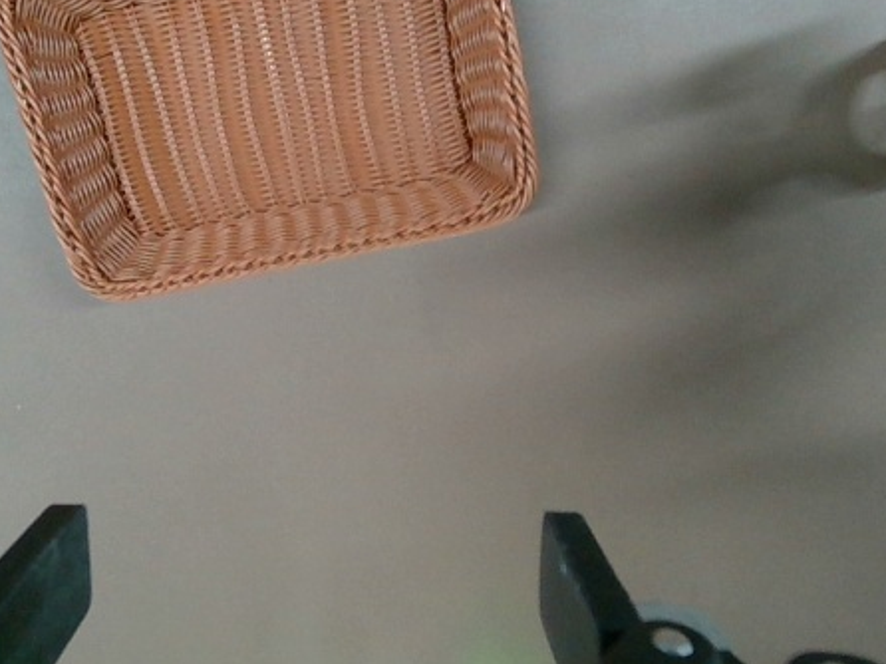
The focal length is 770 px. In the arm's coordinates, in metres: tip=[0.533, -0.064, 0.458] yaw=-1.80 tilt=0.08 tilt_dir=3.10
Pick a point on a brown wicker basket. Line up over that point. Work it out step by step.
Brown wicker basket: pixel (513, 76)
Where the gripper would land: (342, 255)
Gap right in the picture ~ 0.121 m
Gap up in the picture ~ 0.124 m
Picture right, in the arm's axes = (cos(yaw), sin(yaw)) = (cos(-1.80), sin(-1.80)) = (-0.227, -0.974)
Picture up, in the arm's axes = (-sin(yaw), cos(yaw)) = (0.974, -0.227)
Move = gap right * picture right + gap up * picture up = 0.121 * (-0.227, -0.974) + 0.124 * (0.974, -0.227) = (0.093, -0.146) m
New position = tip + move = (0.533, -0.064) + (0.093, -0.146) = (0.626, -0.210) m
Length of the move = sqrt(0.093**2 + (-0.146)**2) = 0.173 m
Lined up already (within 0.02 m)? 0.173 >= 0.02, so no
